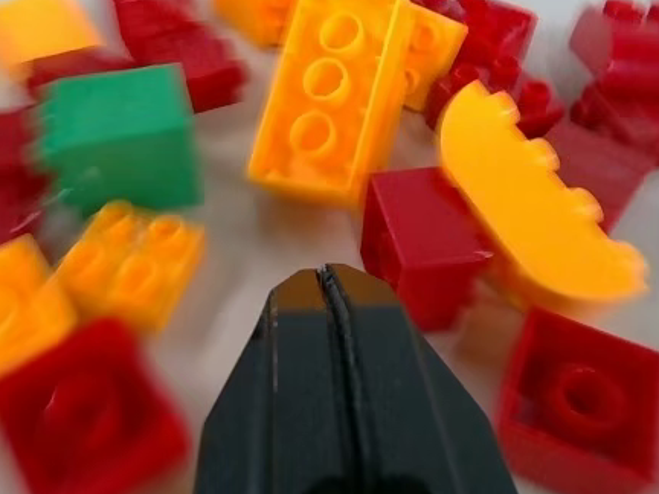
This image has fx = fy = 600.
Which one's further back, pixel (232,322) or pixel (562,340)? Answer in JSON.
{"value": "pixel (232,322)"}

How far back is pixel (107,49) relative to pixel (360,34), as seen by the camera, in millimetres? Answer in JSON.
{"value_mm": 48}

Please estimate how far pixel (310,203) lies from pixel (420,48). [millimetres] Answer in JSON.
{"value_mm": 63}

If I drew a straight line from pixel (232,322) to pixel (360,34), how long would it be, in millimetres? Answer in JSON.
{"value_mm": 82}

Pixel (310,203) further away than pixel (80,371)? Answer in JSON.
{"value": true}

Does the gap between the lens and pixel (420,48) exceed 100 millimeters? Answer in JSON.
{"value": true}

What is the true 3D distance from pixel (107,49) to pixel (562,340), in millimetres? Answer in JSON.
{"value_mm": 174}

